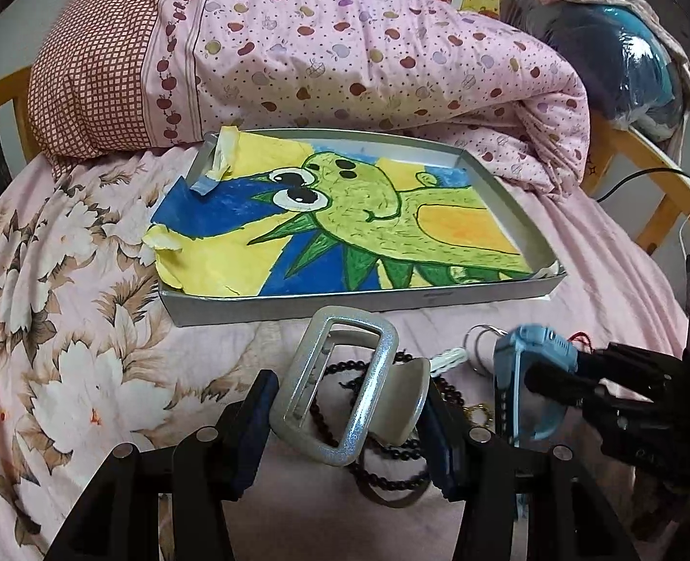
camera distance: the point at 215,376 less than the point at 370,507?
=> no
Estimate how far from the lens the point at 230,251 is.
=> 22.7 centimetres.
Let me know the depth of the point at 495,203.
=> The point at 495,203 sits about 34.0 centimetres away.
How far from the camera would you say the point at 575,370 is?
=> Maybe 13.8 centimetres.
